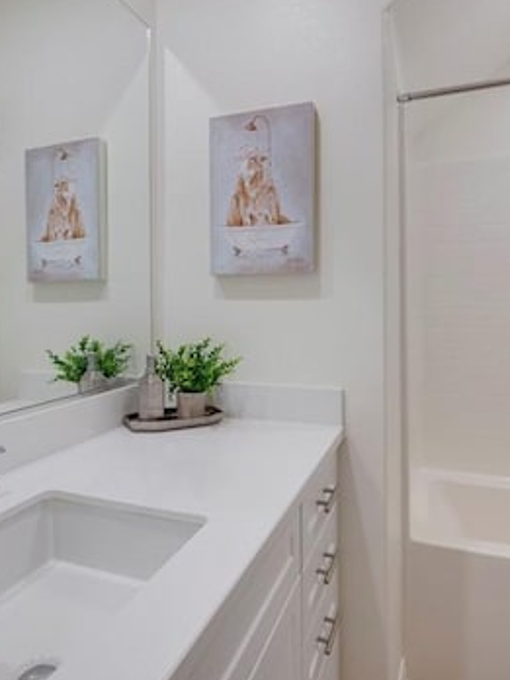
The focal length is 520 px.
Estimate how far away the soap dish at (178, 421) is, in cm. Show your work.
Edge pixels: (123, 425), (224, 414)
Physical span ≈ 28.9 cm
Span in pixels = sqrt((224 - 123)^2 + (425 - 414)^2) = 102 px
Distance from the camera = focal length * physical span / span in pixels = 520 * 28.9 / 102 = 147.3 cm
